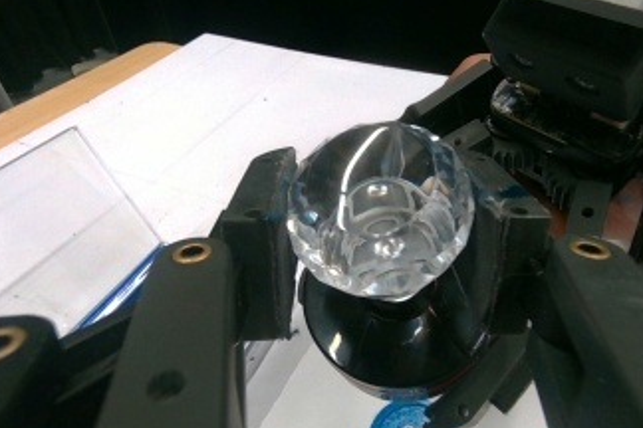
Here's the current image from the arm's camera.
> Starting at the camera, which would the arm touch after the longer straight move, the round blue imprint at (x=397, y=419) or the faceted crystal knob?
the round blue imprint
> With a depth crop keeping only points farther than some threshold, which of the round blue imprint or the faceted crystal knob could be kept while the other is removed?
the round blue imprint
